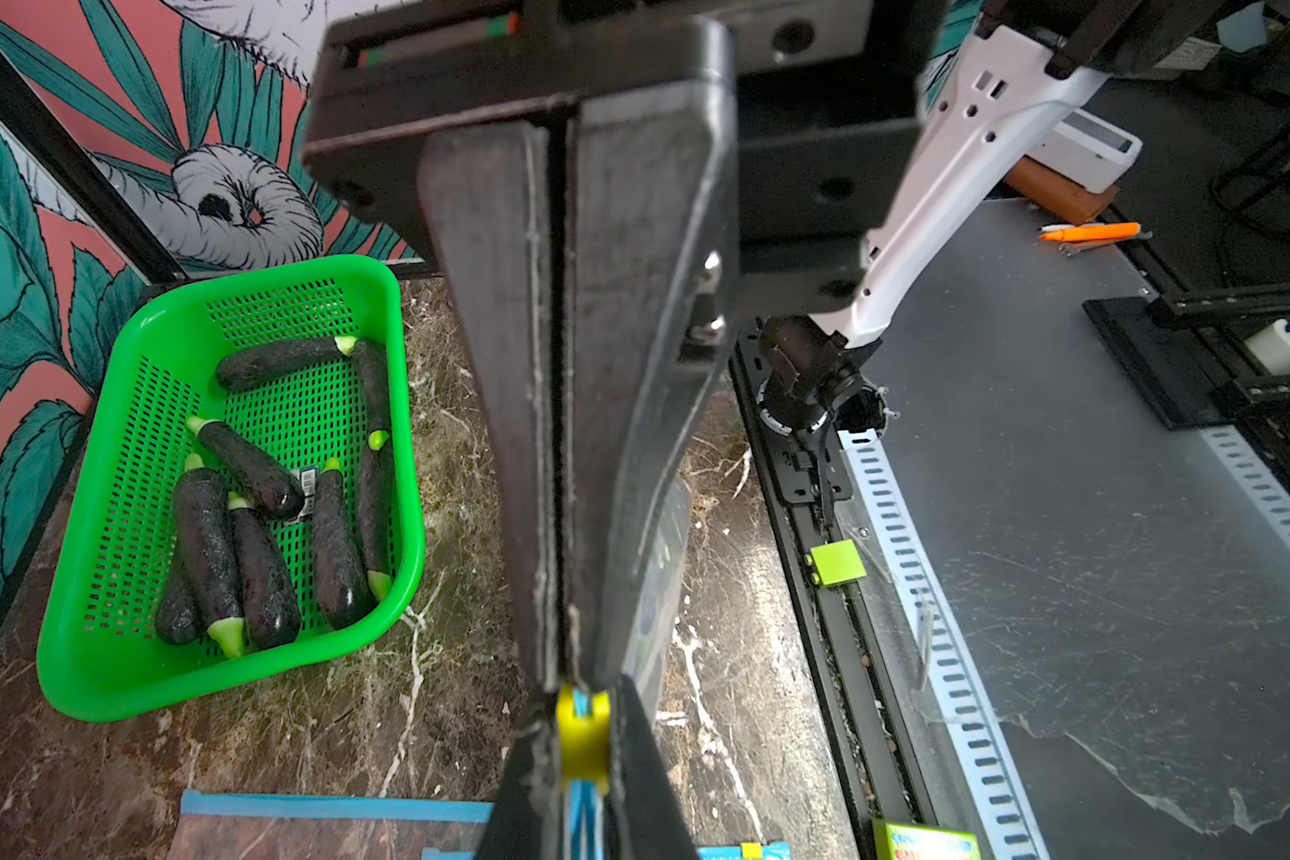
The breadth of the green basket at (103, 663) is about 0.269 m.
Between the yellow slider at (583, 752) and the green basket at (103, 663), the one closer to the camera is the yellow slider.
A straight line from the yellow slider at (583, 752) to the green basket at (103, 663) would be 0.478 m long.
